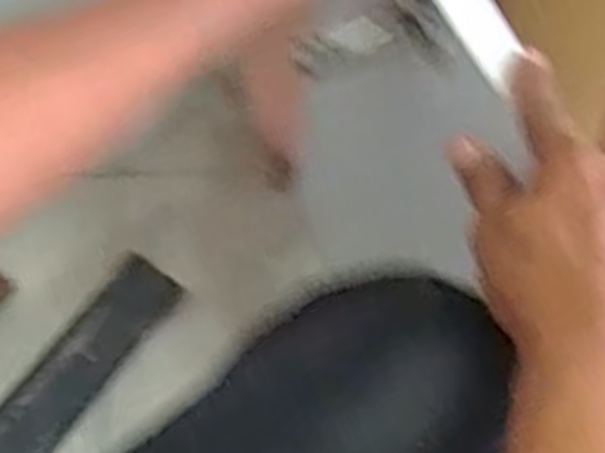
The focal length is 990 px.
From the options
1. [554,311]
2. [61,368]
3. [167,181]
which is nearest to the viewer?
[554,311]

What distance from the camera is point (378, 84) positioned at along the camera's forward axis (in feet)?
2.86

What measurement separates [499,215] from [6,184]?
20.5 cm

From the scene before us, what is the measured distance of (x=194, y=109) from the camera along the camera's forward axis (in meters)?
0.92

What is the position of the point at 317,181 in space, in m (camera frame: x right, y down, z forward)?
(0.014, -0.042, 0.914)

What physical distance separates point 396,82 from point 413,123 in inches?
1.61

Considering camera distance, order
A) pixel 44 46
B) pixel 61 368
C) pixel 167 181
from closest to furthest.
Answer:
pixel 44 46, pixel 61 368, pixel 167 181

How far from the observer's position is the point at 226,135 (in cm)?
92.2

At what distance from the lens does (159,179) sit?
3.052 ft

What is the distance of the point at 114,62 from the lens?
1.453ft

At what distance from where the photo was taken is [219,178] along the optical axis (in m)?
0.93

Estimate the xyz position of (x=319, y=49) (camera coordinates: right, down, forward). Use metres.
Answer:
(0.009, -0.095, 0.526)

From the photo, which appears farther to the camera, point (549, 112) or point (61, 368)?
point (61, 368)

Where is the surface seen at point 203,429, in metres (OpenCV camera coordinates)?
(-0.041, 0.085, 0.418)

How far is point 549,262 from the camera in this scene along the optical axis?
387mm

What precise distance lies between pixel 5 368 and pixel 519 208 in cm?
58.7

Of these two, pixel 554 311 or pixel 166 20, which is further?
pixel 166 20

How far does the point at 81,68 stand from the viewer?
432mm

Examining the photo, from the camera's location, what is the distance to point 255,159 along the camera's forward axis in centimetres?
92.2

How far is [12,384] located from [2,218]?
0.47 meters

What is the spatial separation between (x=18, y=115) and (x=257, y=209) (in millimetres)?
530

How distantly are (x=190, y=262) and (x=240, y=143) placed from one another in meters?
0.12

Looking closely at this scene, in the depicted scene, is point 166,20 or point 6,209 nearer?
point 6,209
